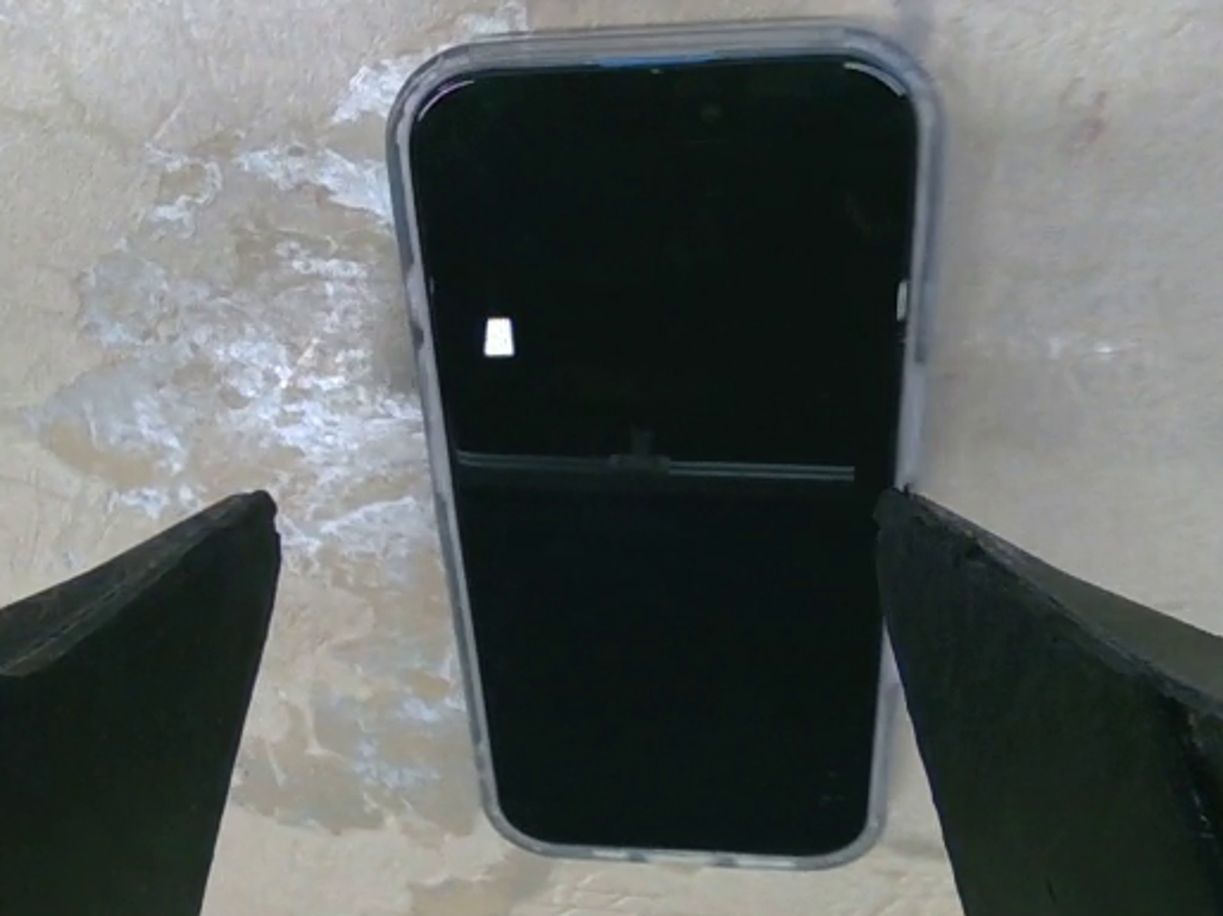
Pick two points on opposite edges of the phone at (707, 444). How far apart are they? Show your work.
Actual size ≈ 7.9 cm
Endpoints: (431, 444), (917, 444)
Size in the image = 917 − 431 = 486 px
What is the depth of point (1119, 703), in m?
0.08
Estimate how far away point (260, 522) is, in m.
0.15
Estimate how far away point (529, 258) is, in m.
0.16
